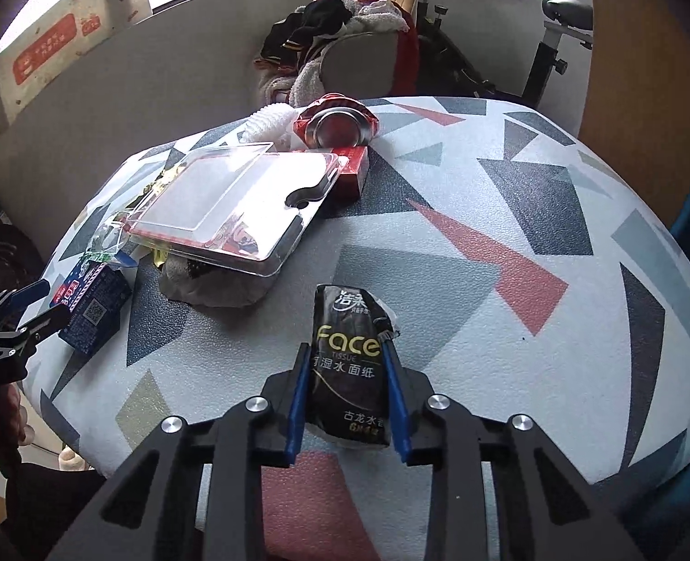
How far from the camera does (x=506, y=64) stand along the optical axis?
76.2 cm

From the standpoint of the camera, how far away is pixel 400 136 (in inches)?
11.85

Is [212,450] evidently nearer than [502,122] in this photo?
Yes

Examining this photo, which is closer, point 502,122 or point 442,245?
point 442,245

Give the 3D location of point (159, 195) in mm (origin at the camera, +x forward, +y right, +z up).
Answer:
(193, -157, 72)

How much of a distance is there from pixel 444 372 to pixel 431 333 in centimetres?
2.3

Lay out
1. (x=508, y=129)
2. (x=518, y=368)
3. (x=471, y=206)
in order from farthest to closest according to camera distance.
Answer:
1. (x=508, y=129)
2. (x=471, y=206)
3. (x=518, y=368)

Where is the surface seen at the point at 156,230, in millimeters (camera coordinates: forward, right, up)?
(166, -134, 36)

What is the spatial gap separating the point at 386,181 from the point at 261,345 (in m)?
0.17

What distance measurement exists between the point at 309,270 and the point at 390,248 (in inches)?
2.20

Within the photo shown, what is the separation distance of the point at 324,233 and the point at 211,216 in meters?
0.08

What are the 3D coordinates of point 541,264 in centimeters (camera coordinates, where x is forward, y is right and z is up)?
(15.9, 13.5, 1.1)

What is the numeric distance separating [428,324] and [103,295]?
256mm

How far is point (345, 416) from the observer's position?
92 mm

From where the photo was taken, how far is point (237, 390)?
14.0 cm

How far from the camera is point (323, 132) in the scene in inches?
9.75

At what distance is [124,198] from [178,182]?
0.967 feet

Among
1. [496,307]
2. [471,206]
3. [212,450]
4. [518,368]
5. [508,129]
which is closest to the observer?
[212,450]

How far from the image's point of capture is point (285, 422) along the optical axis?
7.2 cm

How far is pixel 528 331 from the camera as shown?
0.13 m

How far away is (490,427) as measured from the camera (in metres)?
0.07

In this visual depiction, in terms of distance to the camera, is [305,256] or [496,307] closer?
[496,307]

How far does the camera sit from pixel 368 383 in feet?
0.32
